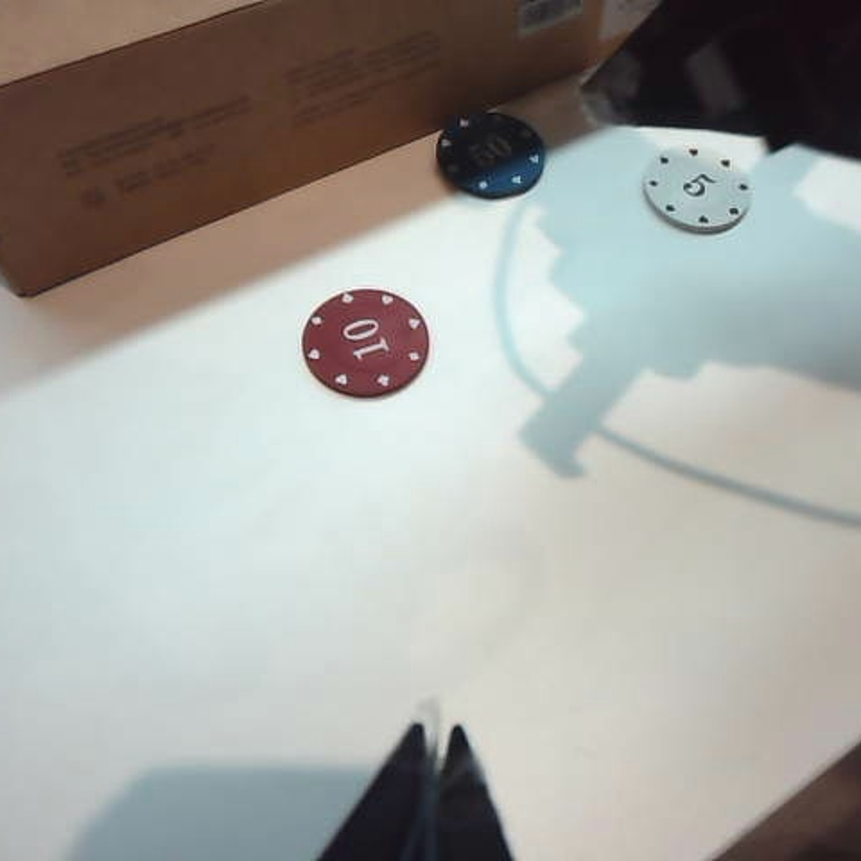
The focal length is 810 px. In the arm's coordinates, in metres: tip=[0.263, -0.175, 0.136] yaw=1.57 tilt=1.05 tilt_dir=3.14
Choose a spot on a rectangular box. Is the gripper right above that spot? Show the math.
Rectangular box: at (158, 92)
Spot straight below the gripper: (456, 845)
Gap right in the image ≈ -0.090 m
Gap up in the image ≈ 0.176 m
Image right, in the arm's axes = (cos(yaw), sin(yaw)) = (cos(1.57), sin(1.57)) = (0.001, 1.000)
Image up, in the arm's axes = (-sin(yaw), cos(yaw)) = (-1.000, 0.001)
Move = gap right × image right + gap up × image up = -0.090 × (0.001, 1.000) + 0.176 × (-1.000, 0.001) = (-0.176, -0.090) m
Target = tip + move = (0.263, -0.175) + (-0.176, -0.090) = (0.087, -0.265) m
Length of the move = √((-0.176)² + (-0.090)²) = 0.198 m
Lined up (within 0.02 m)? 0.198 ≥ 0.02, so no
